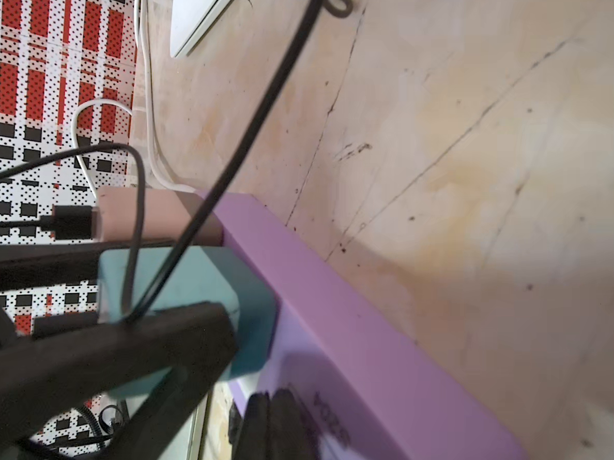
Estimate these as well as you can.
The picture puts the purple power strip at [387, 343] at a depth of nine centimetres.
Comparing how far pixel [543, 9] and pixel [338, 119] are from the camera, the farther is pixel [338, 119].
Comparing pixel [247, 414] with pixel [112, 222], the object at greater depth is pixel [112, 222].
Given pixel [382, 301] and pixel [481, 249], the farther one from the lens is pixel [382, 301].
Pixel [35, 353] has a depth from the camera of six centimetres.
